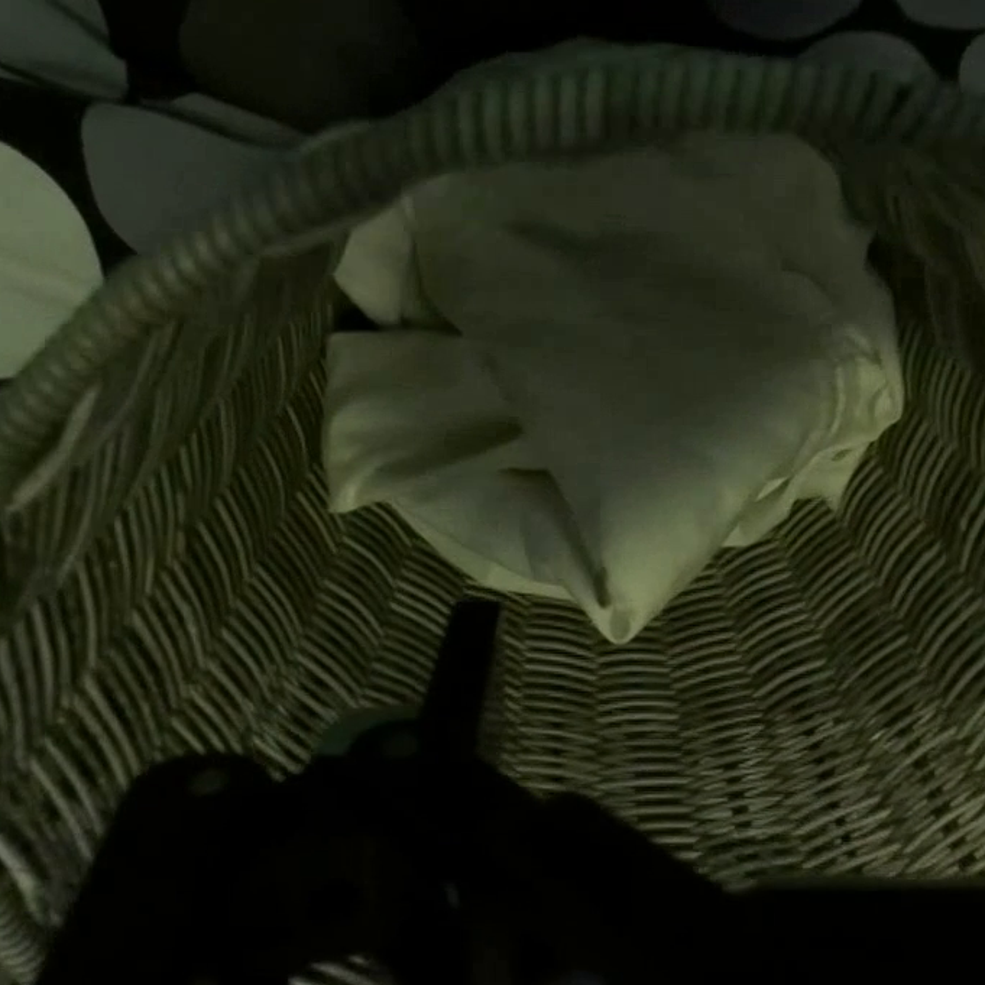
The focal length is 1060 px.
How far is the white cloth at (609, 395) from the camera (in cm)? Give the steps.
Physical size: about 19.0 cm
Edge pixels: (324, 440), (898, 351)
Size in the image = sqrt((898 - 324)^2 + (440 - 351)^2) = 581 px
Depth = focal length * physical size / size in the image = 1060 * 19.0 / 581 = 34.7 cm
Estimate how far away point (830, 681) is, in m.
0.37
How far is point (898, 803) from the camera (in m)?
0.33
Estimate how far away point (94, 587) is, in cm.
22.7
